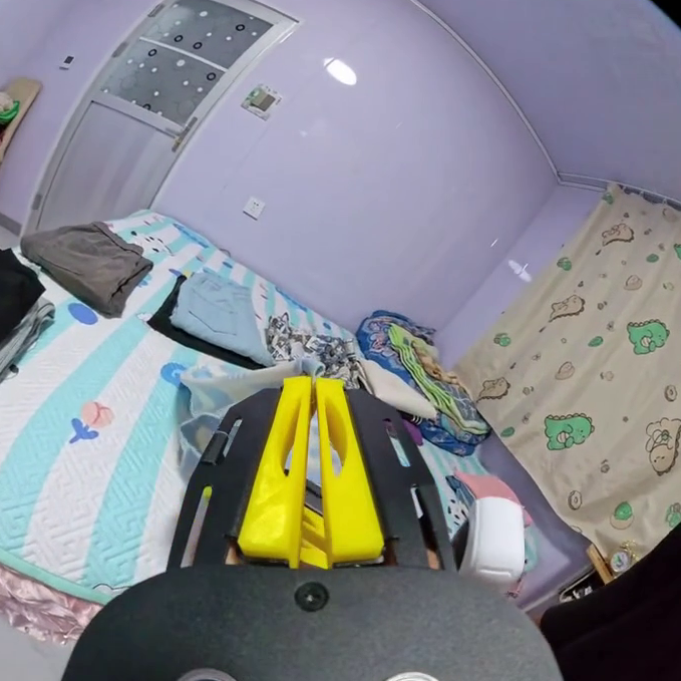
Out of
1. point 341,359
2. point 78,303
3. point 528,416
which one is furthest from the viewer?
point 528,416

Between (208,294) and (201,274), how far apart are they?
0.098 m

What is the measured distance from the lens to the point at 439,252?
216.6cm

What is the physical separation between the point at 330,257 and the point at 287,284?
0.363m

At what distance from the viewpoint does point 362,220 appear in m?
1.923

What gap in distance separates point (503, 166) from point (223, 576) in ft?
9.145

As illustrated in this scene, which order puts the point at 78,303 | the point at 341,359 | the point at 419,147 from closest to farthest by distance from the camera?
the point at 78,303
the point at 341,359
the point at 419,147

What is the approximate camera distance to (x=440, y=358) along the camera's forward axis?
222.5cm

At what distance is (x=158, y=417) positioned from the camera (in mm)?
458

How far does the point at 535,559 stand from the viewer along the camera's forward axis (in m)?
0.971

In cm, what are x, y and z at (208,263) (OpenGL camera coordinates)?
(-71.1, 43.9, -141.6)

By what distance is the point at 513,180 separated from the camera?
78.06 inches

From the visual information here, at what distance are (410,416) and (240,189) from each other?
1.687 meters

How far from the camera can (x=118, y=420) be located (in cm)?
37.9

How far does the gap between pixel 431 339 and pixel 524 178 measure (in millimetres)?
1703

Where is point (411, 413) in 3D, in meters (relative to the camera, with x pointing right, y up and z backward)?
(0.323, -0.320, -1.215)

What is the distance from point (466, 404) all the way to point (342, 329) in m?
1.031

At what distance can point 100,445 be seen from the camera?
316mm

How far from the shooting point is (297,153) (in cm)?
161.6

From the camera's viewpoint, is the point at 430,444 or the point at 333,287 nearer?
the point at 430,444

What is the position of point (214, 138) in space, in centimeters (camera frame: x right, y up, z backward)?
(-75.8, 130.6, -143.8)

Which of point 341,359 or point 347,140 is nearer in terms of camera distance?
point 341,359
